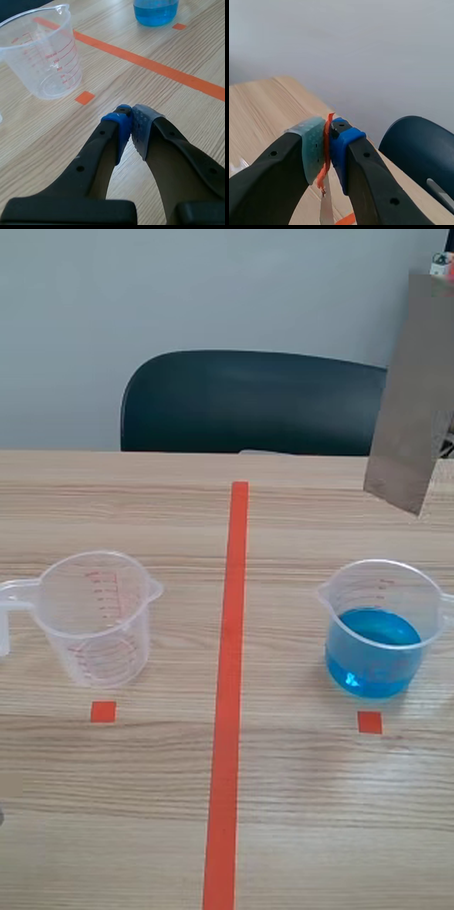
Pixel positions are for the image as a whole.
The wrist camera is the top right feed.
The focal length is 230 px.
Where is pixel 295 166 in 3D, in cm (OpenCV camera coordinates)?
(-1.9, 2.2, 9.6)

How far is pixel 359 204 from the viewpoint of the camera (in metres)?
0.084

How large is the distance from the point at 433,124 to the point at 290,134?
0.606 metres

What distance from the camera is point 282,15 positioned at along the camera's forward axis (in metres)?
1.096

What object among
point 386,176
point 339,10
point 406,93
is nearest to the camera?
point 386,176

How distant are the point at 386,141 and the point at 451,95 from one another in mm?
529

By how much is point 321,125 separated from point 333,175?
0.458 m

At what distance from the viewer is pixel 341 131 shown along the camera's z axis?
107 millimetres

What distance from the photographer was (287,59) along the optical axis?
1212 mm

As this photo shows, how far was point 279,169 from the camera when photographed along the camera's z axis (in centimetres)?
8.3

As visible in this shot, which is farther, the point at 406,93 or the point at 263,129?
the point at 406,93

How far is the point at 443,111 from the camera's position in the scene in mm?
1113

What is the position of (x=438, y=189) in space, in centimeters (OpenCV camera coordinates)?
(27.2, 21.7, 63.5)

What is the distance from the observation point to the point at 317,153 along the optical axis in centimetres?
11.7

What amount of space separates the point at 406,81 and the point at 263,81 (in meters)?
0.657

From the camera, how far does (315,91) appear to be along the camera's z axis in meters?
1.287

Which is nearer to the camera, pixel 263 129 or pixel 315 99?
pixel 263 129
